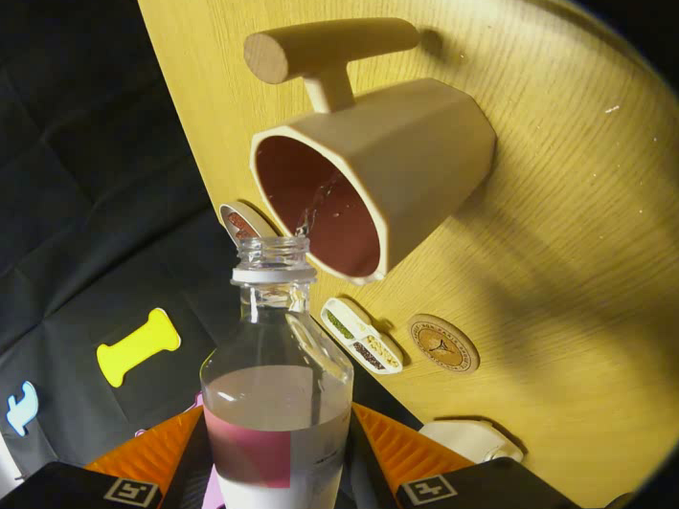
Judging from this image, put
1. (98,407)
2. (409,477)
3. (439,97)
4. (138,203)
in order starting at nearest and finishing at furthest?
(409,477), (439,97), (98,407), (138,203)

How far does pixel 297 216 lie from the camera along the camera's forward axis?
158 millimetres

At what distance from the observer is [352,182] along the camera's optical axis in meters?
0.093

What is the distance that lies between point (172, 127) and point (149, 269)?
1.756 ft

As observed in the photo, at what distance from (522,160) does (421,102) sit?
0.222 ft

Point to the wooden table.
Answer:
[581,243]

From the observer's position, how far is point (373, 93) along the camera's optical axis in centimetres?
12.0

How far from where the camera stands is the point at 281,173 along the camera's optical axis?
0.146 m

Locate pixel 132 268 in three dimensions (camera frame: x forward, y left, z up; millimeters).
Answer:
(893, 692, -40)

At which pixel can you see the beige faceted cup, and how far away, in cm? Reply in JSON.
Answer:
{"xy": [389, 174], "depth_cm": 9.7}

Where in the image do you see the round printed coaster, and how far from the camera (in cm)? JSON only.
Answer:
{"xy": [442, 344], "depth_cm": 29.2}

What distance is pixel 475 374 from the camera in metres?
0.280

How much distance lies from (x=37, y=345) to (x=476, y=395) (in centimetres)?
134.9

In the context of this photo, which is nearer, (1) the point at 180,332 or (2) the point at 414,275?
(2) the point at 414,275

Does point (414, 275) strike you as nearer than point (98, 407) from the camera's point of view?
Yes

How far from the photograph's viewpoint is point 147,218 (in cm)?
90.9

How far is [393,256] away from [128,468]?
12.3 cm

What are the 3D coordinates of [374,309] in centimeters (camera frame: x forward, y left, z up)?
(37.2, -4.4, -7.5)

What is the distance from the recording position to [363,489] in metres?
0.074

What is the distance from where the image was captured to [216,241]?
0.938 metres
